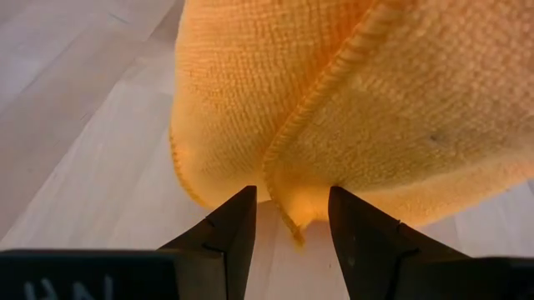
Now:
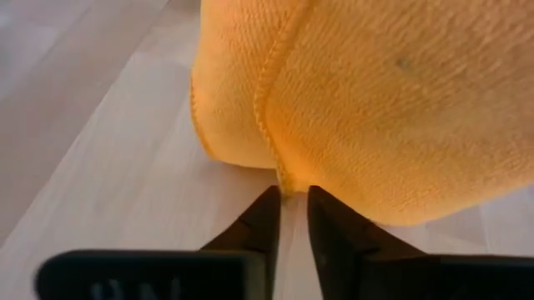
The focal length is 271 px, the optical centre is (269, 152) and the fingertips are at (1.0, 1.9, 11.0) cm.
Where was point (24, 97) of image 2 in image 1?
[3, 129]
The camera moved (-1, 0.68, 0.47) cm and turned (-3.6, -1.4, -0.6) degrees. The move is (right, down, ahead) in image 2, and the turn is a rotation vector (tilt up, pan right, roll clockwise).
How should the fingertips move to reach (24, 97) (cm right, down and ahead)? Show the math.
Match in image 1: (3, 129)
Lens distortion: small
With the camera's turn undone = (3, 129) rotated by (3.6, 1.4, 0.6) degrees = (14, 110)
Parallax in y = 110 − 97 = 13 px
Pixels from centre = 110 − 152 = -42 px
Depth = (focal length × move down − pixels from centre × move ahead) ÷ parallax = (271 × 0.68 − (-42) × 0.47) ÷ 13 = (184.28 − (-19.74)) ÷ 13 = 204.02 ÷ 13 = 15.7 cm
Right of the camera ≈ -14.4 cm
Down from the camera ≈ -3.2 cm
From the fingertips = (right, down, depth) − fingertips = (-14.4, -3.2, 15.7) − (1.0, 1.9, 11.0) = (-15.4, -5.1, 4.7) cm
Is that point where the fingertips would close? no
